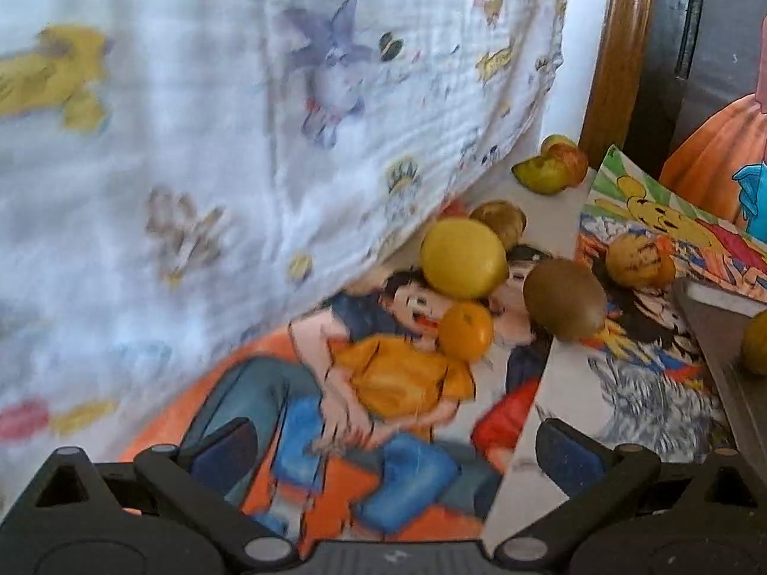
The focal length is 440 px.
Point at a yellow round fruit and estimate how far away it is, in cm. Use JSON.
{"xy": [461, 259], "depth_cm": 27.9}
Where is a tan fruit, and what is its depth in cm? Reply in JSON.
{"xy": [636, 260], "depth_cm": 32.9}
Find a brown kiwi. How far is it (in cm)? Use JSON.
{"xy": [565, 299], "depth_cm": 26.2}
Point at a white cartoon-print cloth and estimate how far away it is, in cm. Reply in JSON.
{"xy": [157, 142], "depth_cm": 10.5}
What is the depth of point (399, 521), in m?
0.16
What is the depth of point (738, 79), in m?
0.57
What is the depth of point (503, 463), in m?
0.20
